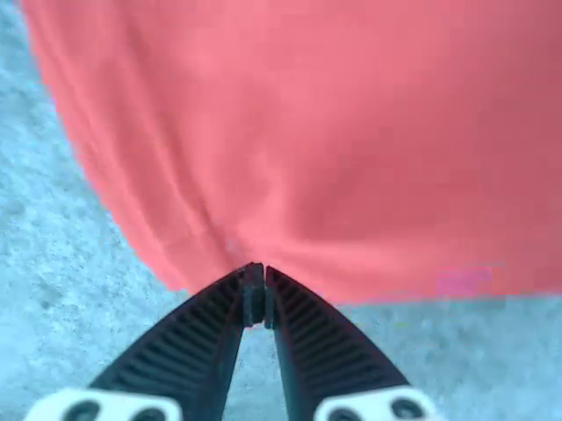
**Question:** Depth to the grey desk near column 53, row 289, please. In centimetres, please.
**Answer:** 18 cm

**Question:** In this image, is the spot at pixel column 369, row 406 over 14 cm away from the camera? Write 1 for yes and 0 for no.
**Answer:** 0

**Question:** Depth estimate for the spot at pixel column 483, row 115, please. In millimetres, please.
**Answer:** 135 mm

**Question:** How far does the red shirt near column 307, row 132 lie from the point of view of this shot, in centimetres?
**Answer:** 14 cm

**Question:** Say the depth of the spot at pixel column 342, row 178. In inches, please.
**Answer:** 6 in

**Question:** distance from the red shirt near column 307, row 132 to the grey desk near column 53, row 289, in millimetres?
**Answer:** 138 mm

